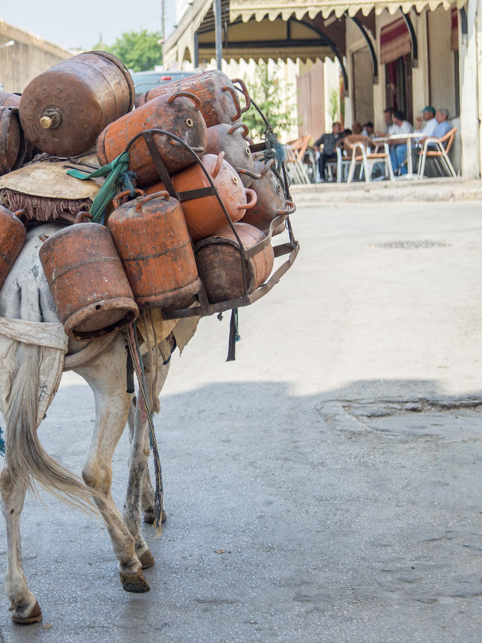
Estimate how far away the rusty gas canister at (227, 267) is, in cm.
327.0
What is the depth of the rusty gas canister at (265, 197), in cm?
381.2
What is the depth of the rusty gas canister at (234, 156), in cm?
368.2
